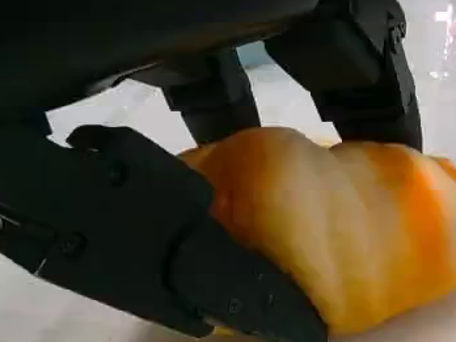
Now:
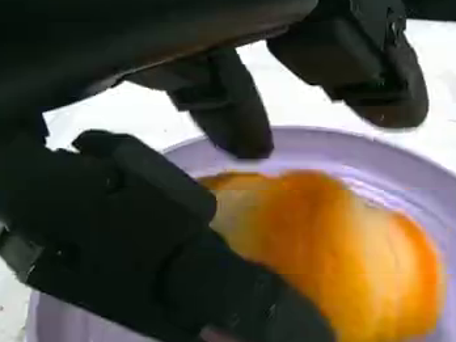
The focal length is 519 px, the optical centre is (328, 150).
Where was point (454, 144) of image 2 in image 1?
out of view
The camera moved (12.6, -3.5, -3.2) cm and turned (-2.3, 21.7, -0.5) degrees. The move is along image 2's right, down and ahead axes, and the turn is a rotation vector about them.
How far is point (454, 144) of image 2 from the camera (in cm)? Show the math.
In image 1: out of view, so can't triangulate
Depth ~ 33.8 cm
